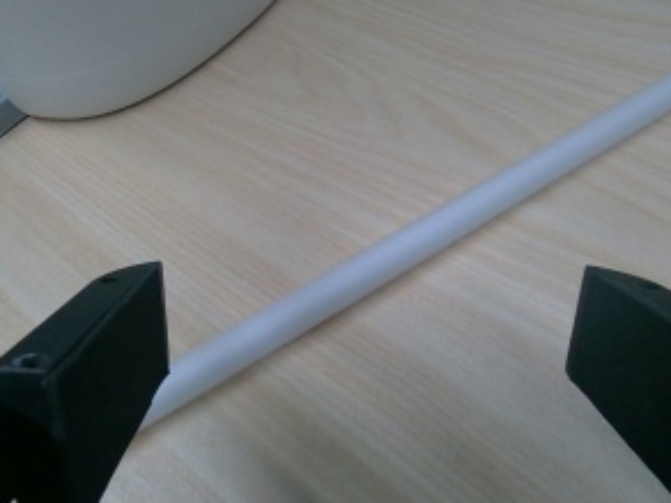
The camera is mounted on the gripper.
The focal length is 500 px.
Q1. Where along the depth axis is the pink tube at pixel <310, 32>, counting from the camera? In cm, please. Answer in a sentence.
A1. I can't answer that: there isn't a pink tube in the photo.

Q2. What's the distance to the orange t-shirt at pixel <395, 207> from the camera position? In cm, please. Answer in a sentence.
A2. I can't answer that: there isn't an orange t-shirt in the photo.

Q3. Point to the tube, then give the depth in cm.
A3. <430, 235>, 15.0 centimetres

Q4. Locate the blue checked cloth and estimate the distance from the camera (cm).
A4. The camera can't see the blue checked cloth from here.

